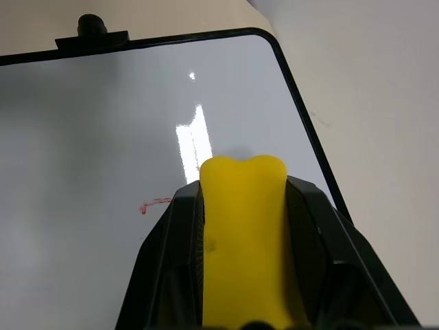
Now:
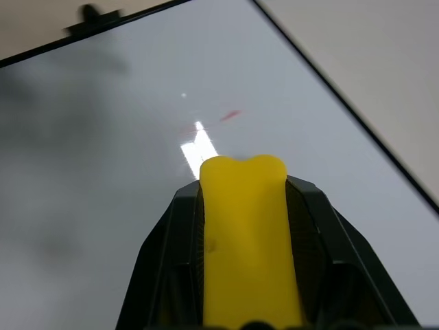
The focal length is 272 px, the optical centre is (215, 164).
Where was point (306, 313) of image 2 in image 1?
on the gripper
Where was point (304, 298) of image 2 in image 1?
on the gripper
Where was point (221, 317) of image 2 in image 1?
moved
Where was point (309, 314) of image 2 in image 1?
on the gripper
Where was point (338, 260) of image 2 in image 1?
on the gripper
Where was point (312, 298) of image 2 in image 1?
on the gripper
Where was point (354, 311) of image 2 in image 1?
on the gripper
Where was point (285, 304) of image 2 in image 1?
moved
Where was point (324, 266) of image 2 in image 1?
on the gripper
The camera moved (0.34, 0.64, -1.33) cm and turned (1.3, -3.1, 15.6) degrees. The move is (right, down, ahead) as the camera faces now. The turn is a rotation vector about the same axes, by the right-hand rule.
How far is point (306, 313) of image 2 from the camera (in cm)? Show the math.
In image 1: it moves with the camera, so can't triangulate
Estimated depth ≈ 6.9 cm
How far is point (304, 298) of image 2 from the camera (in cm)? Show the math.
In image 1: it moves with the camera, so can't triangulate
Estimated depth ≈ 7.0 cm
